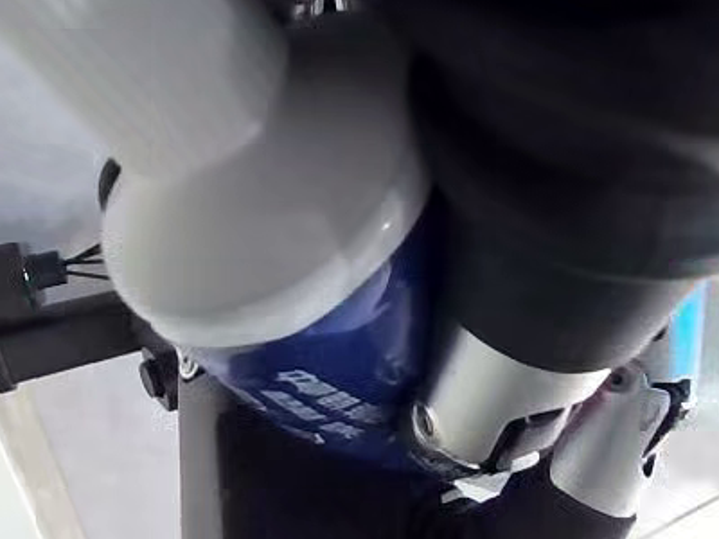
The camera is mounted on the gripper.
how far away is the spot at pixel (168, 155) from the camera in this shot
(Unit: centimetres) about 7.3 cm
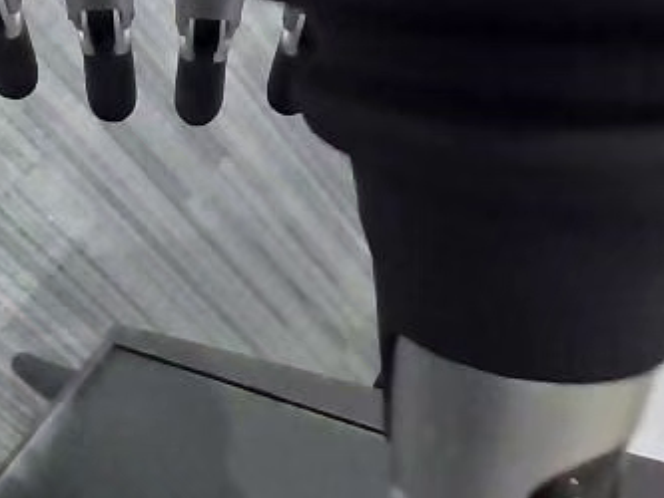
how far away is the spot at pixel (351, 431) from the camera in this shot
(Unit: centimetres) about 22.7 cm
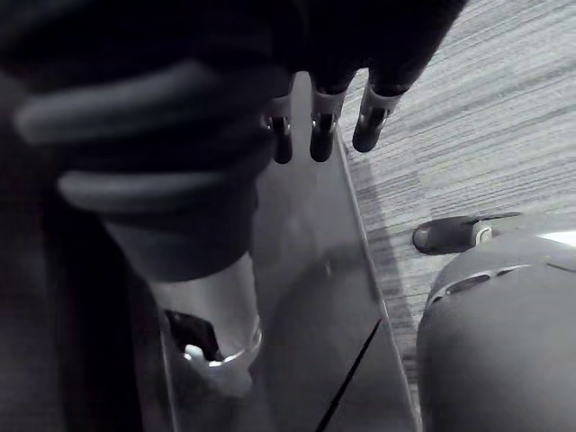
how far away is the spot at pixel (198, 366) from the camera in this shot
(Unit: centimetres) about 7.1 cm
